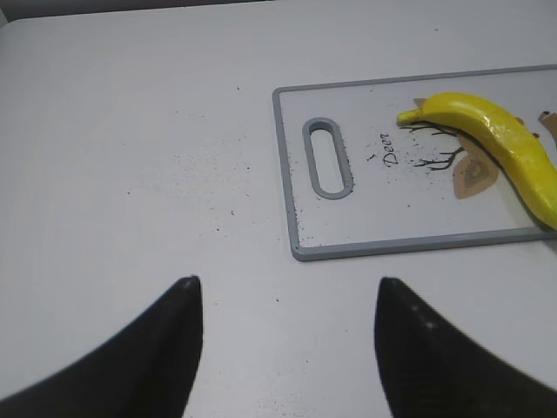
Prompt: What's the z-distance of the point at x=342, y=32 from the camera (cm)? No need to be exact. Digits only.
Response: 57

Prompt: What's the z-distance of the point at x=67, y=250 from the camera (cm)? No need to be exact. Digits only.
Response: 38

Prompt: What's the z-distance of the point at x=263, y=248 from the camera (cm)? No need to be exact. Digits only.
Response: 37

